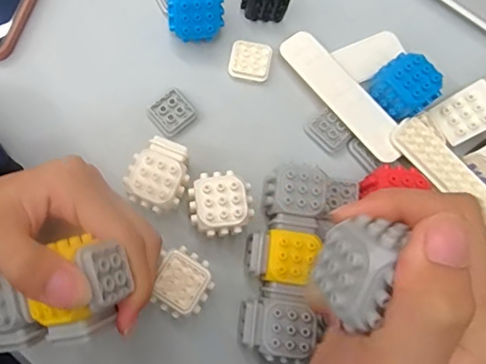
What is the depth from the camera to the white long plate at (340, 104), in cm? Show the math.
Edges: (288, 38), (399, 157)
Physical size across the view ≈ 10.9 cm
Size in pixels = √((399 − 288)² + (157 − 38)²) = 163 px
Focal length ≈ 490 px
Distance from the camera = focal length × physical size ÷ size in pixels = 490 × 10.9 ÷ 163 = 32.8 cm
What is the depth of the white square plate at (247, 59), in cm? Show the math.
Edges: (229, 58), (270, 66)
Physical size across the view ≈ 3.0 cm
Size in pixels = √((270 − 229)² + (66 − 58)²) = 42 px
Distance from the camera = focal length × physical size ÷ size in pixels = 490 × 3.0 ÷ 42 = 35.0 cm
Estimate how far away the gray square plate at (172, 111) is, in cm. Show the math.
Edges: (156, 132), (193, 104)
Physical size across the view ≈ 3.2 cm
Size in pixels = √((193 − 156)² + (132 − 104)²) = 46 px
Distance from the camera = focal length × physical size ÷ size in pixels = 490 × 3.2 ÷ 46 = 34.1 cm
